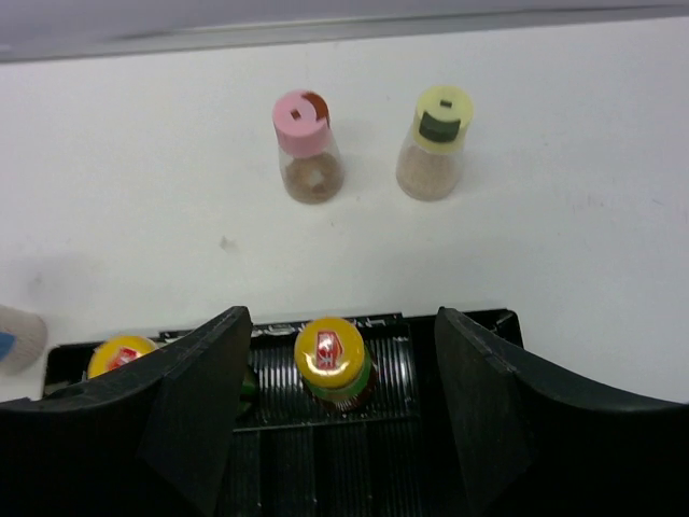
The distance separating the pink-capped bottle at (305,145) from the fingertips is 23.7 cm.
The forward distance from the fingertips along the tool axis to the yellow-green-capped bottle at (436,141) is 22.3 cm.
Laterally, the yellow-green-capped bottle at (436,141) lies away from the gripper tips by 7.8 cm right.
